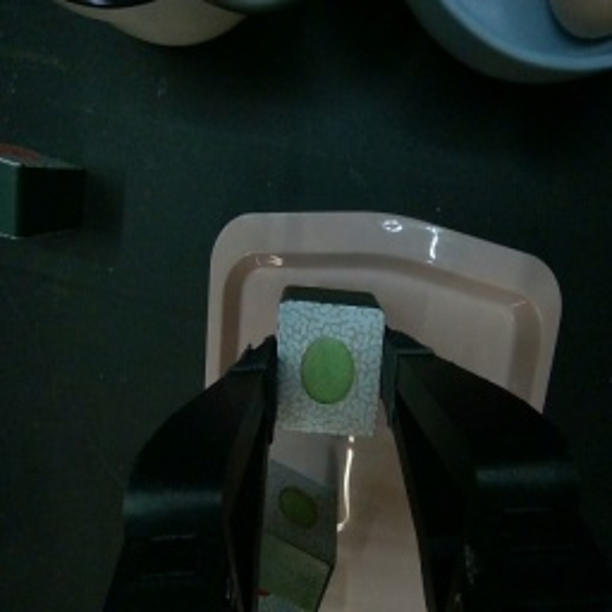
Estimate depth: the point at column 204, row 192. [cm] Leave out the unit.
17
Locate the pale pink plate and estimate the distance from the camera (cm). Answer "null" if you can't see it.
column 491, row 333, 16cm
